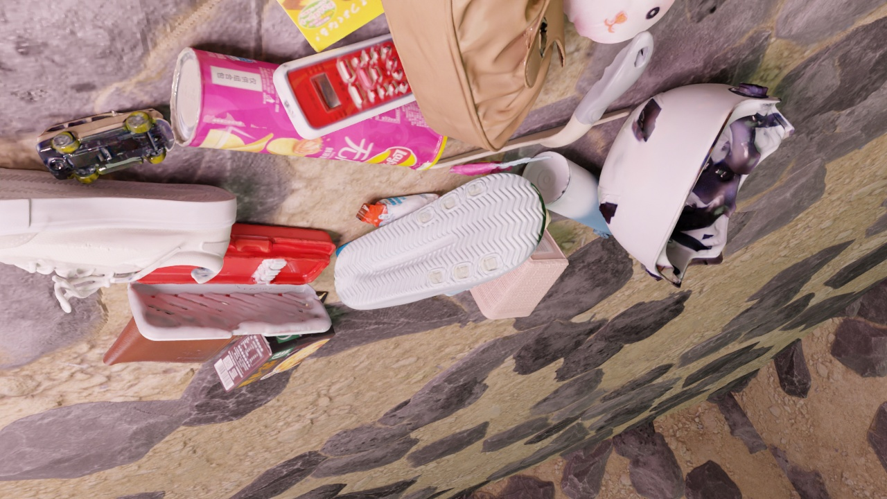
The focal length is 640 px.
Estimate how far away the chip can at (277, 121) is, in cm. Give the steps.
Opposite edges: (171, 110), (446, 138)
Real span across the line of sight: about 22.1 cm
Apparent span = sqrt((446 - 171)^2 + (138 - 110)^2) = 276 px
Depth = focal length * real span / apparent span = 640 * 22.1 / 276 = 51.2 cm
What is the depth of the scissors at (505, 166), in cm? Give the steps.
Opposite edges: (450, 169), (547, 158)
Real span across the line of sight: about 10.1 cm
Apparent span = sqrt((547 - 450)^2 + (169 - 158)^2) = 98 px
Depth = focal length * real span / apparent span = 640 * 10.1 / 98 = 66.0 cm
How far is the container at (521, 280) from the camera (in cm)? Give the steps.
Opposite edges: (483, 315), (563, 252)
Real span across the line of sight: about 13.8 cm
Apparent span = sqrt((563 - 483)^2 + (315 - 252)^2) = 102 px
Depth = focal length * real span / apparent span = 640 * 13.8 / 102 = 86.6 cm
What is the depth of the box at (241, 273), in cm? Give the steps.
Opposite edges: (129, 290), (333, 253)
Real span across the line of sight: about 20.8 cm
Apparent span = sqrt((333 - 129)^2 + (290 - 253)^2) = 207 px
Depth = focal length * real span / apparent span = 640 * 20.8 / 207 = 64.3 cm
